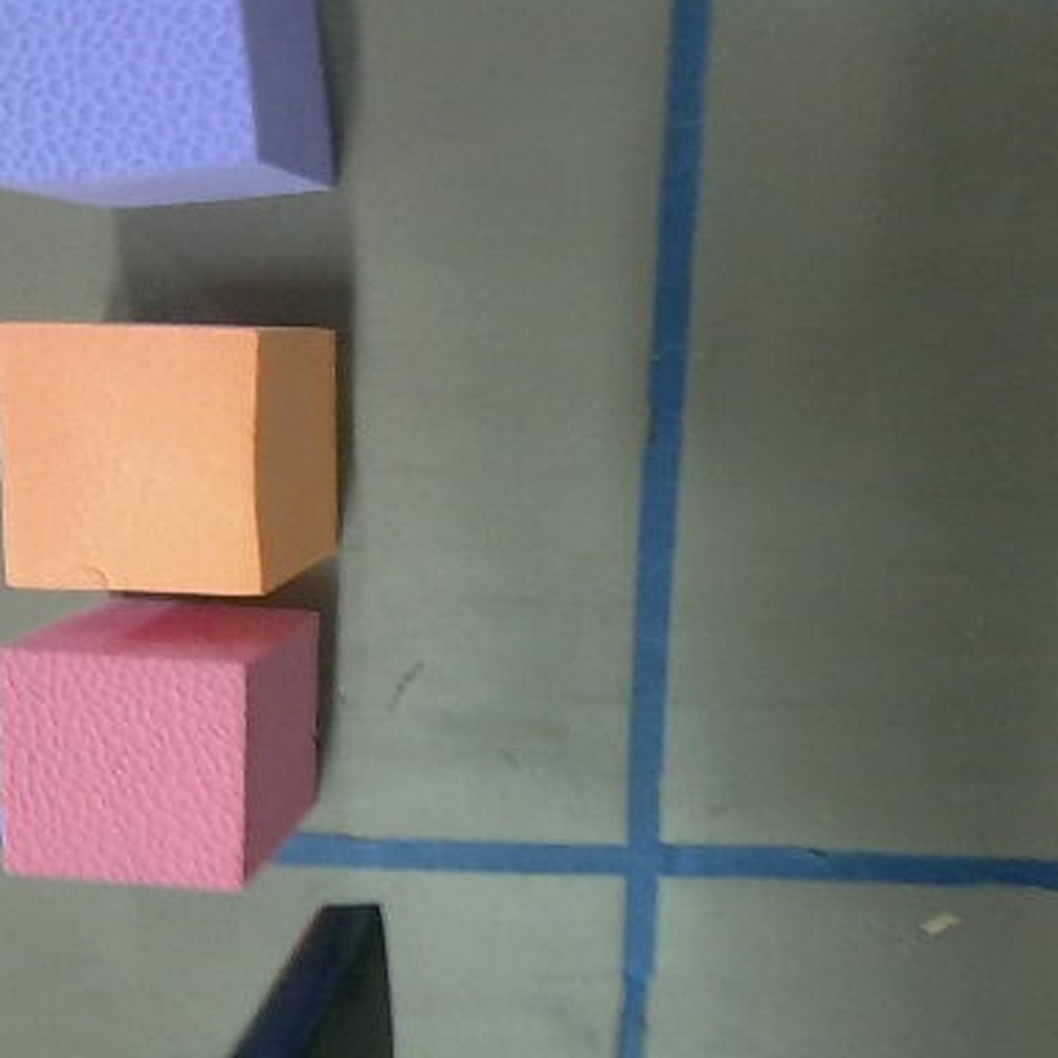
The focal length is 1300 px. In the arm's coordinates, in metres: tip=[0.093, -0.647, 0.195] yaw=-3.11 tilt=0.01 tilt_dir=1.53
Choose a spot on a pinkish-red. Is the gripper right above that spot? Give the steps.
Pinkish-red: at (150, 740)
Going straight down, the gripper lands at: (740, 589)
Gap right in the picture ≈ -0.142 m
Gap up in the picture ≈ -0.023 m
Picture right, in the arm's axes = (cos(yaw), sin(yaw)) = (cos(-3.11), sin(-3.11)) = (-1.000, -0.032)
Picture up, in the arm's axes = (-sin(yaw), cos(yaw)) = (0.032, -1.000)
Move = gap right · picture right + gap up · picture up = -0.142 · (-1.000, -0.032) + (-0.023) · (0.032, -1.000) = (0.141, 0.028) m
New position = tip + move = (0.093, -0.647) + (0.141, 0.028) = (0.234, -0.619) m
Distance to move = √(0.141² + 0.028²) = 0.144 m
Lined up (within 0.02 m)? 0.144 ≥ 0.02, so no
